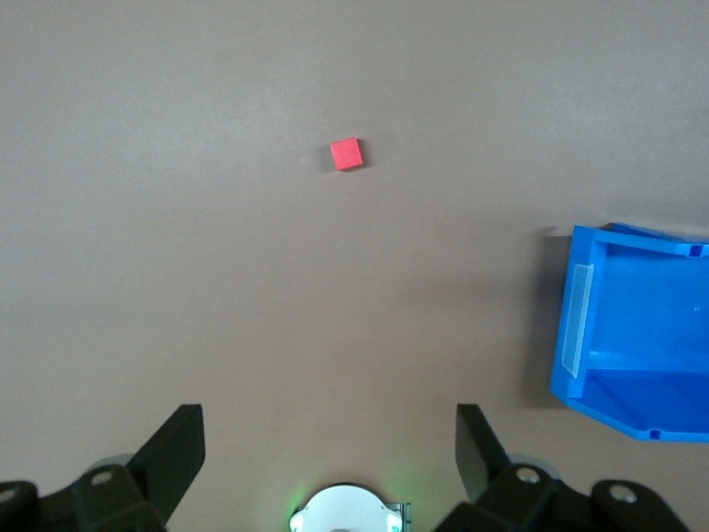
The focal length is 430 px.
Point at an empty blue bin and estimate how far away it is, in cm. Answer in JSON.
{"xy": [636, 238], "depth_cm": 48.3}
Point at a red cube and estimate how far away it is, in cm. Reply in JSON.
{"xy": [348, 153], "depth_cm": 56.1}
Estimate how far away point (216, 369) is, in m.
0.66
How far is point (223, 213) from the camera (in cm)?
60.7
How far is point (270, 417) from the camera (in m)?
0.68
